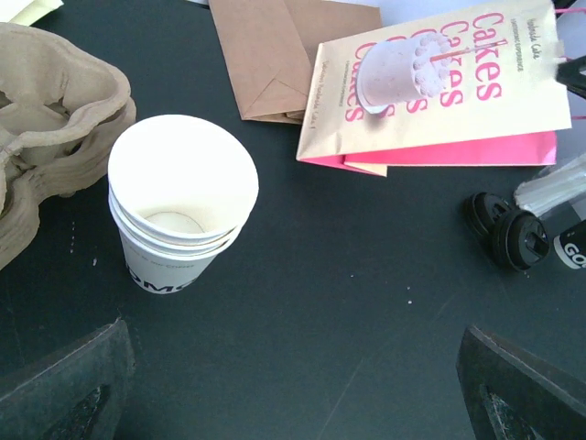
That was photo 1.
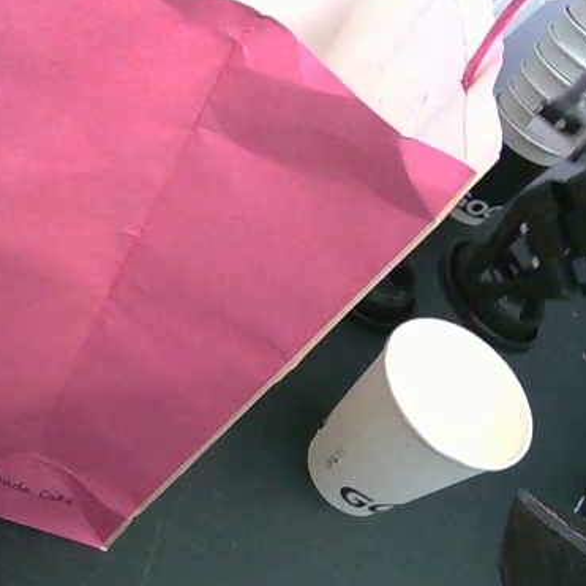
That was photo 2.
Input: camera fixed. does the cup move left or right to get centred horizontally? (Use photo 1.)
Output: right
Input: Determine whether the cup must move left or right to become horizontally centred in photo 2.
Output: left
